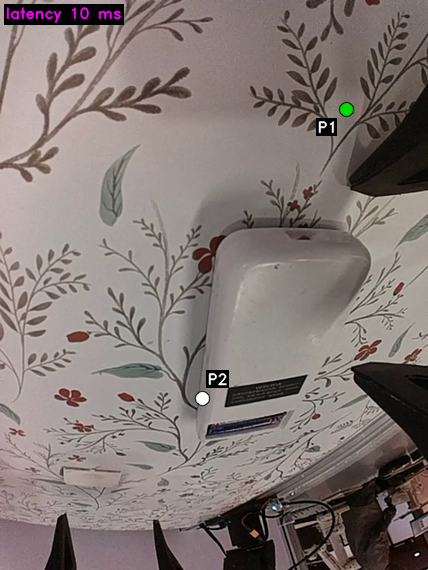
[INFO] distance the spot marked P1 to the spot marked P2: 12.8 cm
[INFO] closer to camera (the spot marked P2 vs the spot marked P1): The spot marked P1
